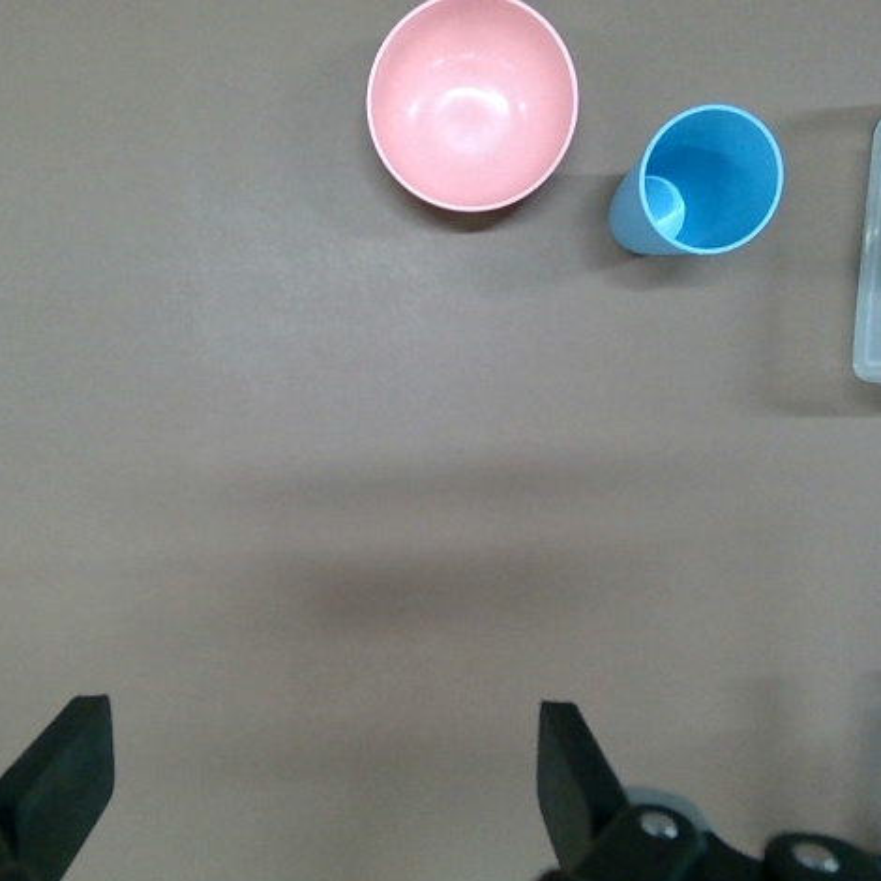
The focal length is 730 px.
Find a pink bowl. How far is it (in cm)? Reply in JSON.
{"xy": [473, 89], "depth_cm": 49.8}
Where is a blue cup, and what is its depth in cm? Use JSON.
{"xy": [701, 192], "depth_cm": 49.1}
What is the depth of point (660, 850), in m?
0.099
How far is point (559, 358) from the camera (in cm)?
53.6
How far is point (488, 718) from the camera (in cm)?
57.1
